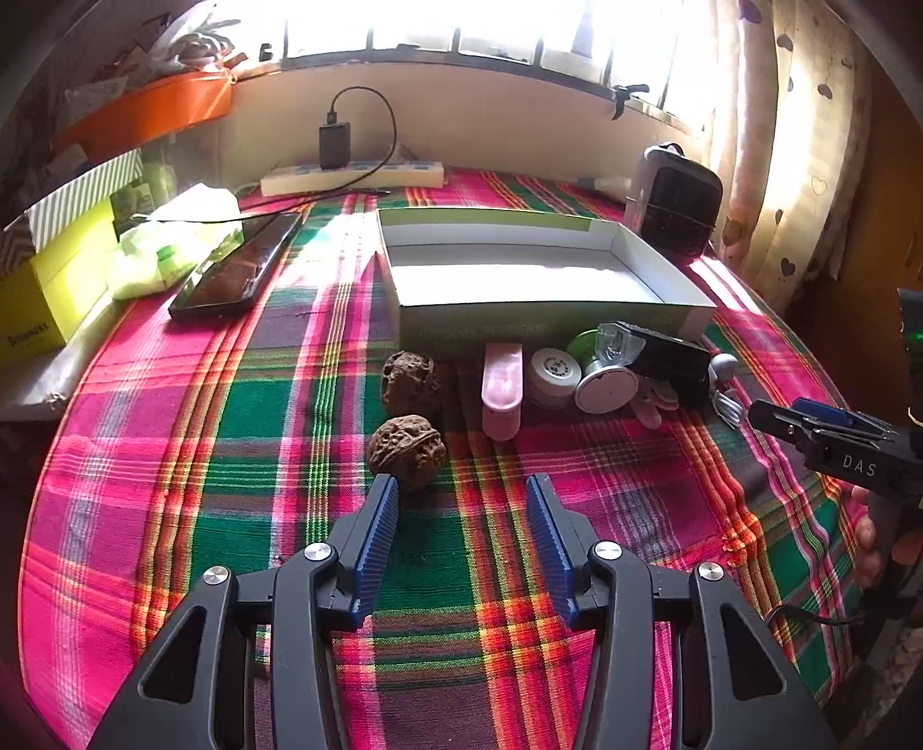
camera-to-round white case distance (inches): 6.8
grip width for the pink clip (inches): 0.7
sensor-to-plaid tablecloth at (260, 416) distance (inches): 6.1
